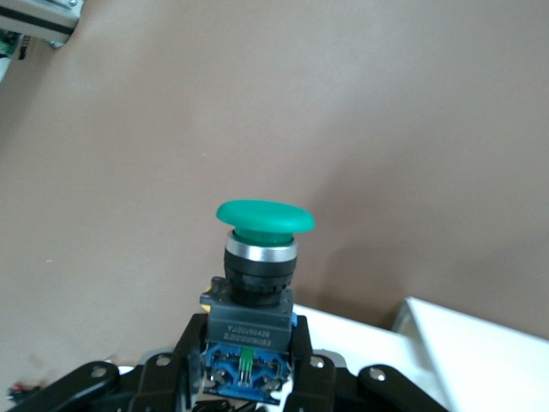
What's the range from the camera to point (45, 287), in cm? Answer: 56.5 centimeters.
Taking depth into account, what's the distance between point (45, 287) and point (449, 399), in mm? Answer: 599 millimeters.
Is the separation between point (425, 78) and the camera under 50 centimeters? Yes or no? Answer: Yes.
